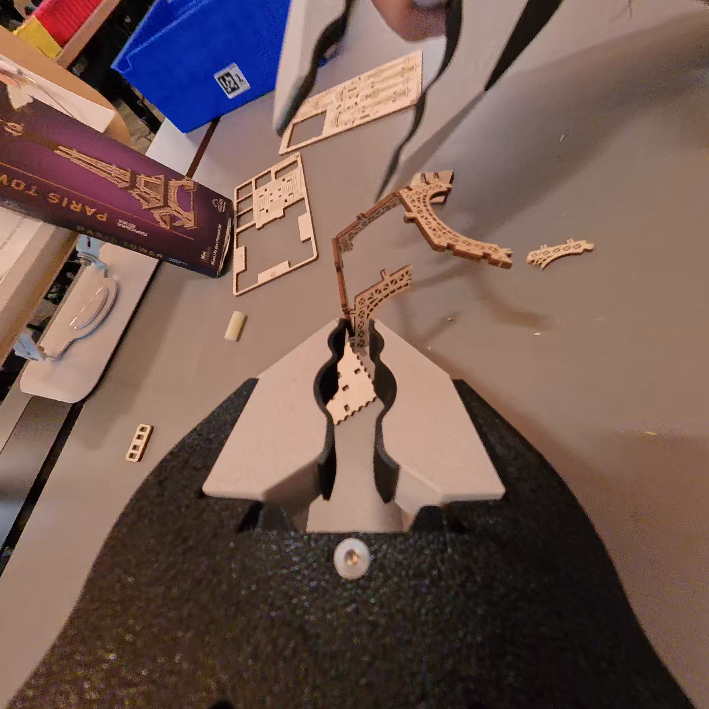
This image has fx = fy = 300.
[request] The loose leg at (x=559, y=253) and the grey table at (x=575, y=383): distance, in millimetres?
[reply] 80 millimetres
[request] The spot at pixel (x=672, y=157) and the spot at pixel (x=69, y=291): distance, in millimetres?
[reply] 654 millimetres
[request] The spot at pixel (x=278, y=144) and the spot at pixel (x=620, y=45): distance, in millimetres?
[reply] 323 millimetres
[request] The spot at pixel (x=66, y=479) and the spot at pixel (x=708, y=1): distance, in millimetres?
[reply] 623 millimetres
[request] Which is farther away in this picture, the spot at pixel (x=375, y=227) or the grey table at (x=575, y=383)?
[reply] the spot at pixel (x=375, y=227)
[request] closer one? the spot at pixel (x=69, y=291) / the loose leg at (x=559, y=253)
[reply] the loose leg at (x=559, y=253)
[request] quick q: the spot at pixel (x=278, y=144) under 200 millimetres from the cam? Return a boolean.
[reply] false
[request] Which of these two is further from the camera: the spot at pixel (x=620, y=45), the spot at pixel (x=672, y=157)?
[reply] the spot at pixel (x=620, y=45)
